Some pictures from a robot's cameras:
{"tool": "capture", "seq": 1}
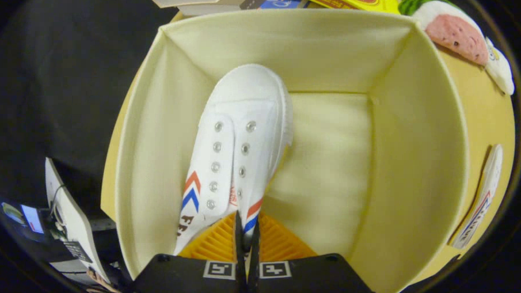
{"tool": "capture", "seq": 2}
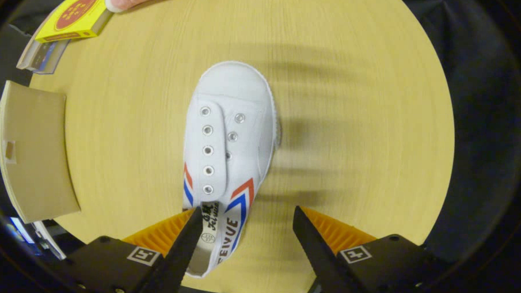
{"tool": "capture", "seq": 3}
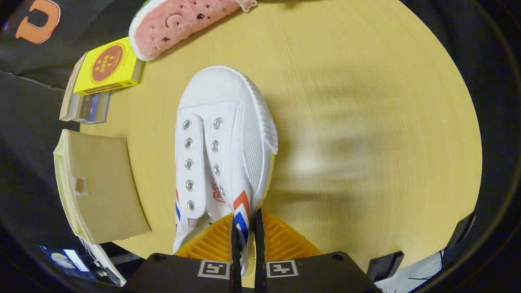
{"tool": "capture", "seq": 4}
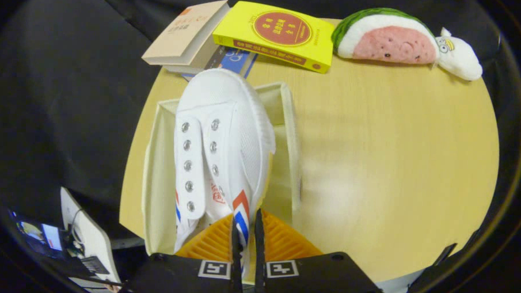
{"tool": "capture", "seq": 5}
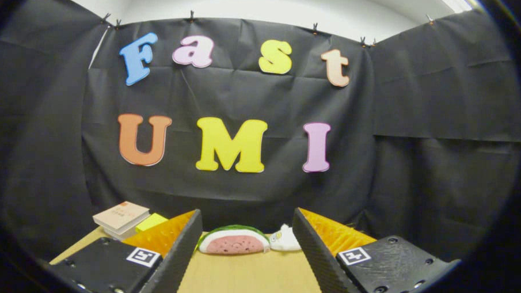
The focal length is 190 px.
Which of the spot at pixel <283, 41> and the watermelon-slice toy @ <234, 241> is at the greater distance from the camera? My answer is the spot at pixel <283, 41>.
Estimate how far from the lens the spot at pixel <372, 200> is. 94.2 cm.
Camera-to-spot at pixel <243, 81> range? 92.2 cm.
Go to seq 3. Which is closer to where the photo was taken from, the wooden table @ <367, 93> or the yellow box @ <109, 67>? Going with the wooden table.
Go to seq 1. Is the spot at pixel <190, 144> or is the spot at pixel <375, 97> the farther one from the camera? The spot at pixel <375, 97> is the more distant one.
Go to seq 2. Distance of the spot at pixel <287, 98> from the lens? Its depth is about 19.1 cm.
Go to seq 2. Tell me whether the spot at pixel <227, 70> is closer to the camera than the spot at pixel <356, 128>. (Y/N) Y
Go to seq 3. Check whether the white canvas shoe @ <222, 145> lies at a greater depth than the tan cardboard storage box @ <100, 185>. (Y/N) N
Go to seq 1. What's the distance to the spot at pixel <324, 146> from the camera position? It's about 20.7 cm away.
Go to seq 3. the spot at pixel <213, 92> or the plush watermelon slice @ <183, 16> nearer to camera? Looks like the spot at pixel <213, 92>.
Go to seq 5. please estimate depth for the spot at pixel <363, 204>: 99.6 cm, roughly.
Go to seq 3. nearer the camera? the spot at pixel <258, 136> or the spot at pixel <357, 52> I'd say the spot at pixel <258, 136>.
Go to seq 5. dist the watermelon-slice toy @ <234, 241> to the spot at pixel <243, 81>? About 87.6 cm, straight-line.
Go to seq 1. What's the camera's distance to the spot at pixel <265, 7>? Estimated at 22.1 cm.
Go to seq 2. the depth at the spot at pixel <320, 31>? It's roughly 18.9 cm from the lens.
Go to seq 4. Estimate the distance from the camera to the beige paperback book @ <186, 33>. It's roughly 34.5 cm from the lens.
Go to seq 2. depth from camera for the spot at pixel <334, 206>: 18.6 cm.
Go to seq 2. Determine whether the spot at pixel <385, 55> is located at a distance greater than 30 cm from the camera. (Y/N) N
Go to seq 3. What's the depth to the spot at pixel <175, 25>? Maybe 25.0 cm.
